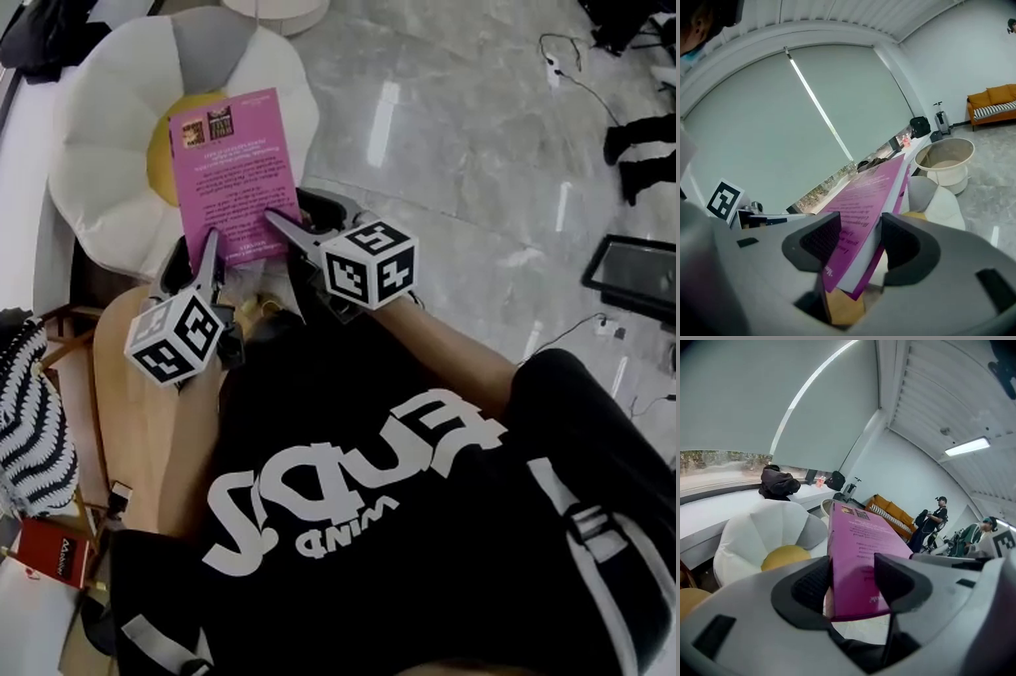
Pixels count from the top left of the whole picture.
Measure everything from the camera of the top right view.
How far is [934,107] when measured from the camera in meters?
1.640

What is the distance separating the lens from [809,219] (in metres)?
0.086

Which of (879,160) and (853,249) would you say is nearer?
(853,249)

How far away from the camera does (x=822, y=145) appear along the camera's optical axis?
3.246 ft

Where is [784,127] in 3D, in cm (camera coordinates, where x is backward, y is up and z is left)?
(-84.9, 38.4, 62.2)

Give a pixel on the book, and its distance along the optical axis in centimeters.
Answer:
(860,216), 11.4 centimeters

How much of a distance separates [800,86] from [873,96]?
0.981 m

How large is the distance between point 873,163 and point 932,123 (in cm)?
179.7

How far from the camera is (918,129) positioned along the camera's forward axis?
4.681ft

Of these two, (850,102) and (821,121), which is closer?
(821,121)

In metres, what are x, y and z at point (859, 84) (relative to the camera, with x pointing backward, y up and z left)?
(-1.131, 1.168, -0.133)

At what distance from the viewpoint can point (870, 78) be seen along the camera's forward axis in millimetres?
1199

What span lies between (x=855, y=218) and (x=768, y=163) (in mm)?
1028

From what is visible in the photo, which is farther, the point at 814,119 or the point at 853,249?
the point at 814,119

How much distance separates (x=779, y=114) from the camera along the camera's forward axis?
820 mm

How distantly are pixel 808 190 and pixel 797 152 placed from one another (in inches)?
15.02

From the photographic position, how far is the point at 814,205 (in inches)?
46.12

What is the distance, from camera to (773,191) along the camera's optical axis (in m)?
0.826
